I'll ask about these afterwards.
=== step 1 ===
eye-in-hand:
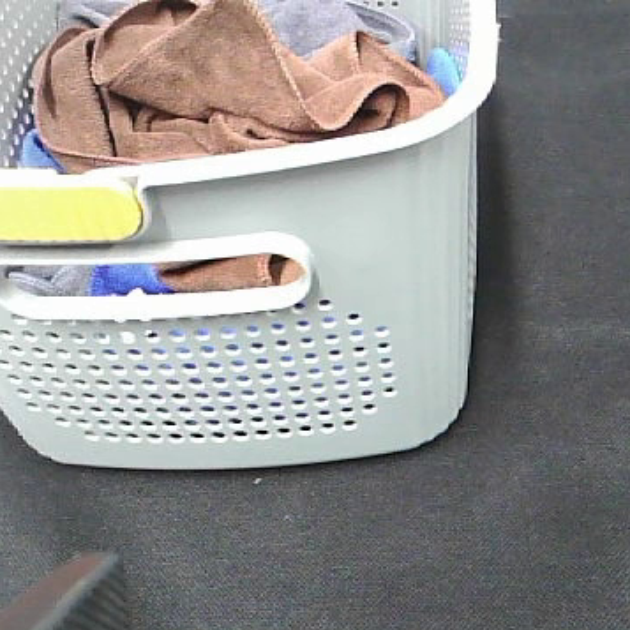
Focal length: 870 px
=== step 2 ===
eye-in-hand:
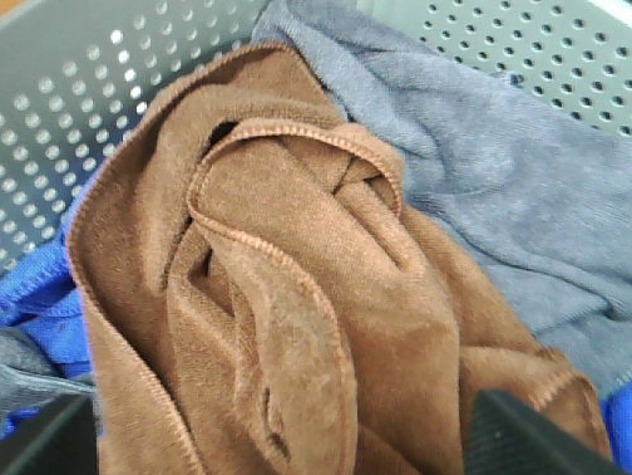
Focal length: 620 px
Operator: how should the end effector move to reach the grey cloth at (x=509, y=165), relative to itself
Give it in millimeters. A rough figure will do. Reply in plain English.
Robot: 108 mm to the right, 18 mm up and 182 mm forward from the fingertips.
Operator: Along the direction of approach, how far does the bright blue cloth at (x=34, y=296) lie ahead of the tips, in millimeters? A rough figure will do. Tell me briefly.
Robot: 150 mm.
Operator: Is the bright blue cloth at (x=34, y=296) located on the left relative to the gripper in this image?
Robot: yes
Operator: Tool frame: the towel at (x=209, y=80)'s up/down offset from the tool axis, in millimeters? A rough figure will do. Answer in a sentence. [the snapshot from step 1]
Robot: Offset is 59 mm up.
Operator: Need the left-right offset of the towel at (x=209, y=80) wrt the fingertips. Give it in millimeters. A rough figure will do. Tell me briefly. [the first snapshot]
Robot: About 88 mm to the left, I think.
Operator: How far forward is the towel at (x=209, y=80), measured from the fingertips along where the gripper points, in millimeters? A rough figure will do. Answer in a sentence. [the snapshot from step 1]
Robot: That'd be 382 mm.
